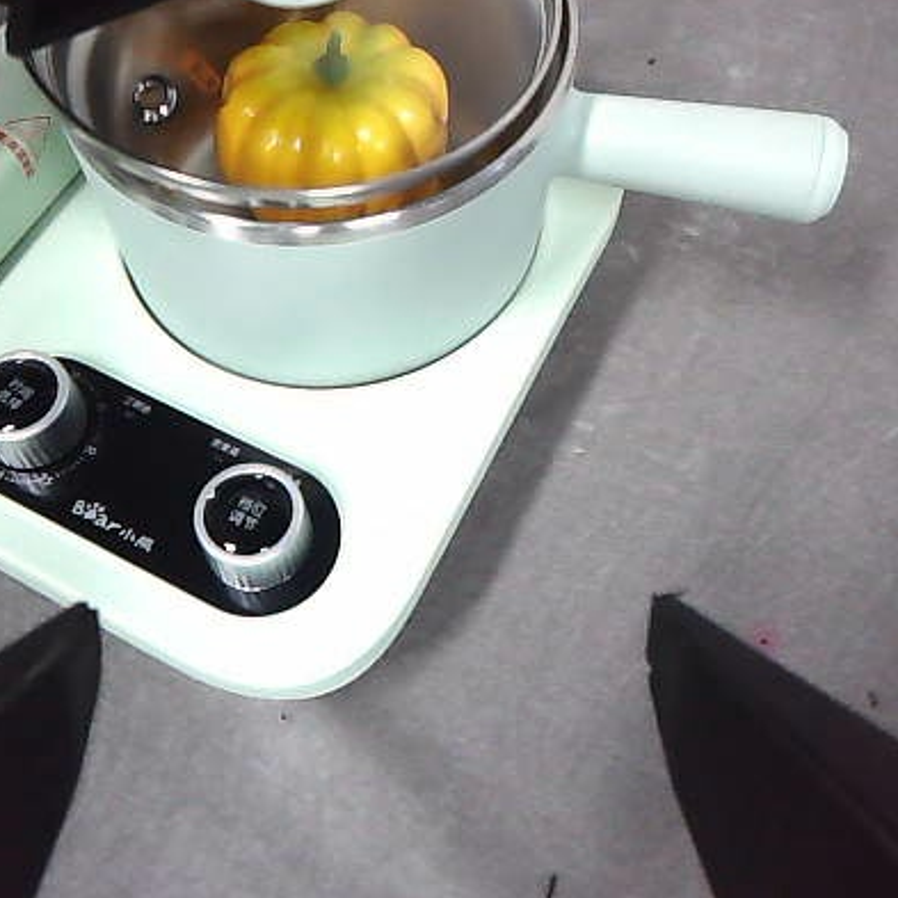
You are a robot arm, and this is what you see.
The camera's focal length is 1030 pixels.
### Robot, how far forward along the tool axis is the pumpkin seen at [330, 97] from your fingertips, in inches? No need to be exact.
10 inches

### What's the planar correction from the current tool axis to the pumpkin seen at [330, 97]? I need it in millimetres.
13 millimetres to the left; 39 millimetres up

